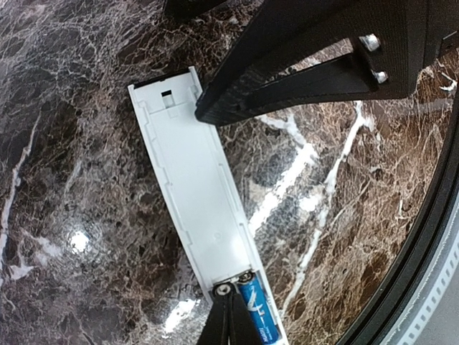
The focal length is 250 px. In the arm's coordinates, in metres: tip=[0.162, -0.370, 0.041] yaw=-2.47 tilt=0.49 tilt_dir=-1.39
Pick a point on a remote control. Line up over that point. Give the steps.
Remote control: pixel (194, 181)
Where the gripper would land: (214, 277)
Offset right in the picture ≈ -0.012 m
Offset up in the picture ≈ 0.051 m
Picture right, in the arm's axes = (cos(yaw), sin(yaw)) = (cos(-2.47), sin(-2.47)) = (-0.783, -0.622)
Picture up, in the arm's axes = (-sin(yaw), cos(yaw)) = (0.622, -0.783)
Move = offset right × picture right + offset up × picture up = -0.012 × (-0.783, -0.622) + 0.051 × (0.622, -0.783) = (0.041, -0.032) m
Goal = tip + move = (0.162, -0.370) + (0.041, -0.032) = (0.203, -0.402) m
Length of the move = √(0.041² + (-0.032)²) = 0.052 m
Lined up before moving (within 0.02 m)? 0.052 ≥ 0.02, so no
